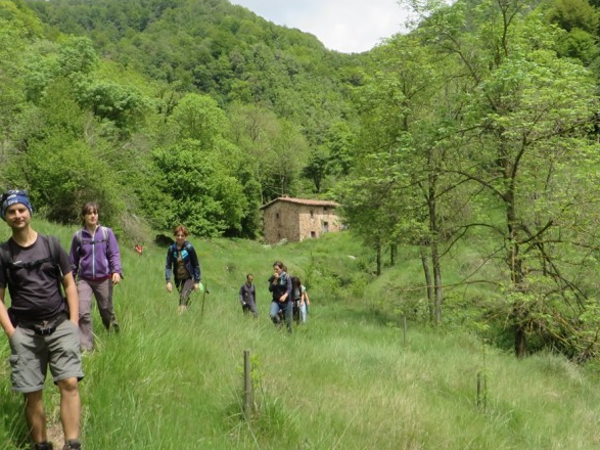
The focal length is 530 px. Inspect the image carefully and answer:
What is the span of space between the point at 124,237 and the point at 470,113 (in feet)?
76.4

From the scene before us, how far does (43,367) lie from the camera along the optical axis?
11.4 ft

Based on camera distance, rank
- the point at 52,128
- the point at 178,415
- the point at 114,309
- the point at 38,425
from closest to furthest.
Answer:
the point at 38,425
the point at 178,415
the point at 114,309
the point at 52,128

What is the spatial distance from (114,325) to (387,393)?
11.0 feet

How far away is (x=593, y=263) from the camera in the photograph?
12.2m

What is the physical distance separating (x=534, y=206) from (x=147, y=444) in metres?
11.2

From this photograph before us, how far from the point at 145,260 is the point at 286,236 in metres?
42.1

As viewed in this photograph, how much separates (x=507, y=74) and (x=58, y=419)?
10600 millimetres

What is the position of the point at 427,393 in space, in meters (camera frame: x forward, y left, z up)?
(7.54, -1.75, -2.33)

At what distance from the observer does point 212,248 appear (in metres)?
40.9

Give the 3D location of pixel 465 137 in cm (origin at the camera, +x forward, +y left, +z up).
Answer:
(1291, -388, 207)

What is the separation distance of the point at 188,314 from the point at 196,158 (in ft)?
132

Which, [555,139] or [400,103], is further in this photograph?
[400,103]

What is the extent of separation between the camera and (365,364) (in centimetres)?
880

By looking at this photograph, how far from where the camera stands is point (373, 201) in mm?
17447

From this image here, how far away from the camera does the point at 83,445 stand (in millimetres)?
3384

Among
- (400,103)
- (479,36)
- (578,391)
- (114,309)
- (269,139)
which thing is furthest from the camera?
(269,139)

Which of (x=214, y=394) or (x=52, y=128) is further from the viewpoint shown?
(x=52, y=128)

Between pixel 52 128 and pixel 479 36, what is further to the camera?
pixel 52 128

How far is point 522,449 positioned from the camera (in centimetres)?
629

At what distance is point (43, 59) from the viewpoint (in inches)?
1719

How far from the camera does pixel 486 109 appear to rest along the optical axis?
12766 mm

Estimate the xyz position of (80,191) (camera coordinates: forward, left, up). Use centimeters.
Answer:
(2981, 1266, 191)
